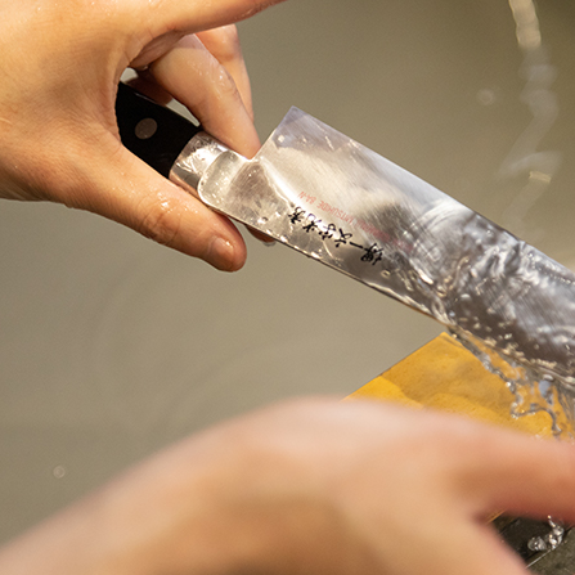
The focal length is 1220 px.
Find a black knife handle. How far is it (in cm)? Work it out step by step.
Position in the image: (152, 129)
Endpoints: (117, 95), (178, 156)
Size in pixels = √((178 − 117)² + (156 − 95)²) = 86 px
Actual size ≈ 3.0 cm
Depth = focal length × actual size / size in pixels = 1220 × 3.0 / 86 = 42.6 cm
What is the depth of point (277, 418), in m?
0.283
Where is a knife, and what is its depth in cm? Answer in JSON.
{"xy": [425, 254], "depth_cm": 39.9}
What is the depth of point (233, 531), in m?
0.277
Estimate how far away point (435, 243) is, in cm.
39.9
